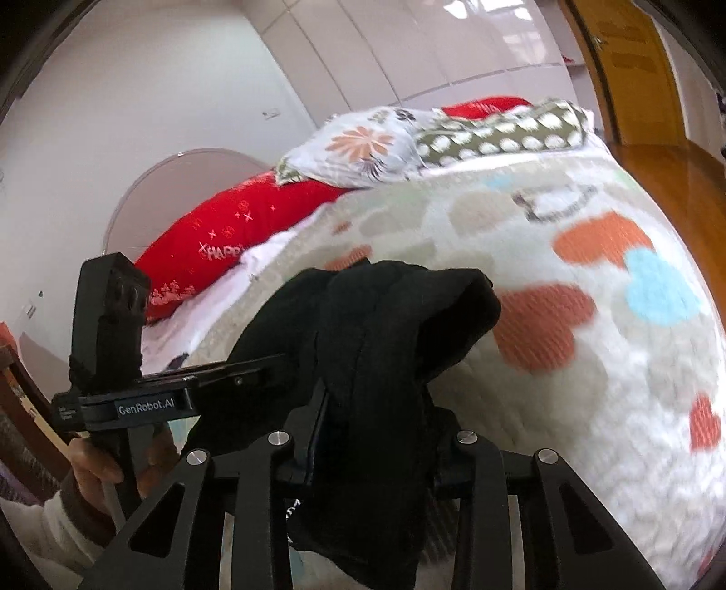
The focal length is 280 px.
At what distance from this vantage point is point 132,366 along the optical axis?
14.2cm

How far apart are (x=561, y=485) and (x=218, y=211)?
92.0 centimetres

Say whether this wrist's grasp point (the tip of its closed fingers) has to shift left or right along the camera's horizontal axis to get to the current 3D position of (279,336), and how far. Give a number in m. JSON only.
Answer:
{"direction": "left", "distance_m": 0.056}

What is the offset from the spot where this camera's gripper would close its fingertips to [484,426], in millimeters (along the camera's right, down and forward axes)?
(70, 34, 24)

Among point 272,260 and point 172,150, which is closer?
point 272,260

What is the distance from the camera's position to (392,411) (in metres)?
0.089

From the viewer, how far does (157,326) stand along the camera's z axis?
0.828 m

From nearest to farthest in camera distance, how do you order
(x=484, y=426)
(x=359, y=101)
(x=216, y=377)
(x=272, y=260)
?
(x=216, y=377)
(x=484, y=426)
(x=272, y=260)
(x=359, y=101)

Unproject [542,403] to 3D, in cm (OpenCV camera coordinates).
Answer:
(10.7, 5.6, 14.3)

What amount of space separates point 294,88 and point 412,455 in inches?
109.30

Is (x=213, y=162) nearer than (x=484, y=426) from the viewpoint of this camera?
No

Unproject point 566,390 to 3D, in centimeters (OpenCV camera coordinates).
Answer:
(12.3, 4.9, 13.9)

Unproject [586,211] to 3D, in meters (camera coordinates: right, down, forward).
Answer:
(0.241, -0.113, 0.227)

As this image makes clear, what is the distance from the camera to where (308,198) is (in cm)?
74.1

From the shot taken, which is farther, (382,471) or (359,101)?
(359,101)

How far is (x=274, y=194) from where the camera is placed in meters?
0.728

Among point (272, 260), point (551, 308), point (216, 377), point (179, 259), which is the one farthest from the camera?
point (179, 259)

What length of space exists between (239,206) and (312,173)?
24.5 centimetres

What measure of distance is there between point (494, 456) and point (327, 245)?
0.475 m

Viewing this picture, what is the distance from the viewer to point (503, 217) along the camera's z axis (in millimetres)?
302

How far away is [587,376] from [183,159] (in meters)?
1.990

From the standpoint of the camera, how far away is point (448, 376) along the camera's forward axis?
0.192m

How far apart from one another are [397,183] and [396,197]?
5.37 inches

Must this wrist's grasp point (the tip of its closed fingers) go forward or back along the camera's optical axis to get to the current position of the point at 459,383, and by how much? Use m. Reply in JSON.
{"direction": "forward", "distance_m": 0.055}

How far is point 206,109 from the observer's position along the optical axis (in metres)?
1.300

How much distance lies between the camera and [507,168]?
0.419 m

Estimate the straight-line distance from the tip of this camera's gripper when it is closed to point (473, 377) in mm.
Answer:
88
